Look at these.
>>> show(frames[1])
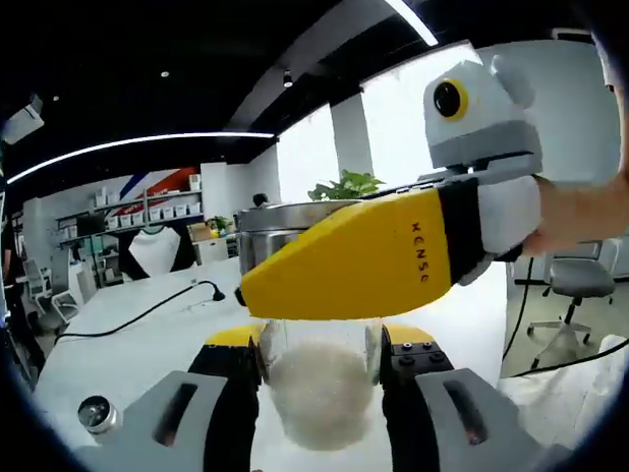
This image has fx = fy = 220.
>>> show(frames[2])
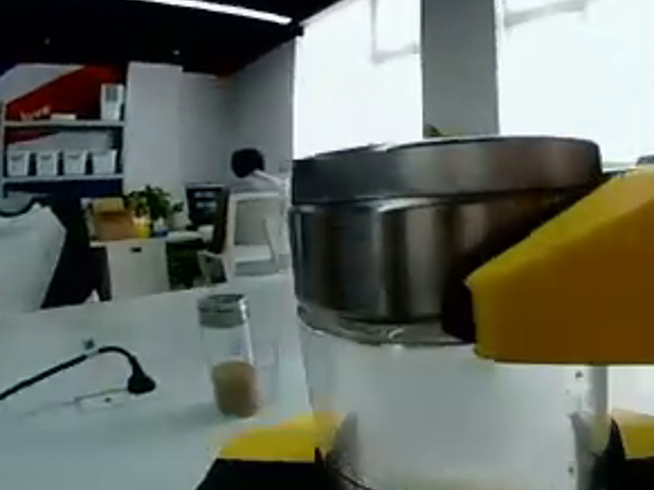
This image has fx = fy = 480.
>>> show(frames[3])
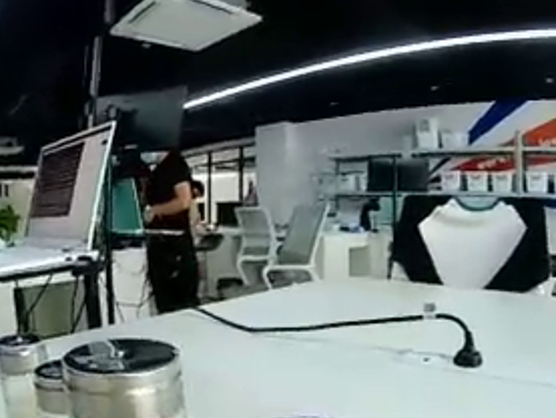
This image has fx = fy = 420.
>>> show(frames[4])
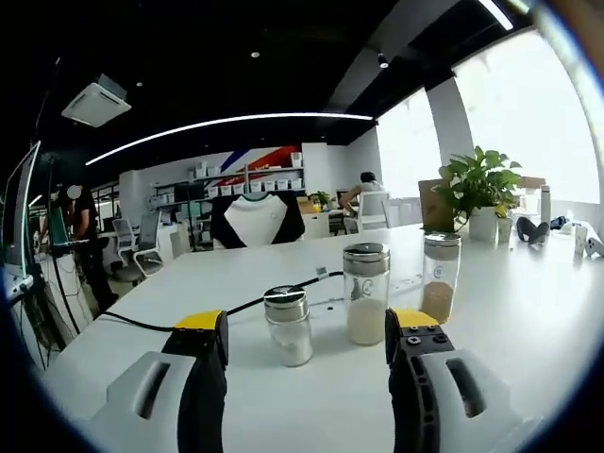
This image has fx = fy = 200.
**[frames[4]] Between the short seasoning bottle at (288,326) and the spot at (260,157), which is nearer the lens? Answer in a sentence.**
The short seasoning bottle at (288,326) is in front.

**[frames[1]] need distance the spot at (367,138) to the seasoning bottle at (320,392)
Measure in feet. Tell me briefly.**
9.4 ft or so.

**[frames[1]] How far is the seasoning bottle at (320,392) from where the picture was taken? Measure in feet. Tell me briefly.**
About 0.2 ft.

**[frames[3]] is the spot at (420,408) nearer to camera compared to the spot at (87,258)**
yes

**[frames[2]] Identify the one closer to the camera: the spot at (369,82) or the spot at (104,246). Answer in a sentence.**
That's the spot at (104,246).

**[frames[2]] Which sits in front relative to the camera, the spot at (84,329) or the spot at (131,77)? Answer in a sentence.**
That would be the spot at (84,329).

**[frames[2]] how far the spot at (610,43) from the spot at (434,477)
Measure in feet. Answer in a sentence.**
I get 8.5 ft.

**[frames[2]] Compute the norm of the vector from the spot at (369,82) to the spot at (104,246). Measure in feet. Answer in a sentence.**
They're about 7.5 ft apart.

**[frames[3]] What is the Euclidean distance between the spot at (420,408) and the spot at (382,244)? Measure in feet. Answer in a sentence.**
The distance is about 13.0 ft.

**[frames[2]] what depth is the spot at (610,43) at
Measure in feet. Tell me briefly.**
Maybe 6.4 ft.

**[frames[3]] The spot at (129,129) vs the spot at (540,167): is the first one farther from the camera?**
no

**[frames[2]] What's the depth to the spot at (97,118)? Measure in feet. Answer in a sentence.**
It's 14.8 ft away.

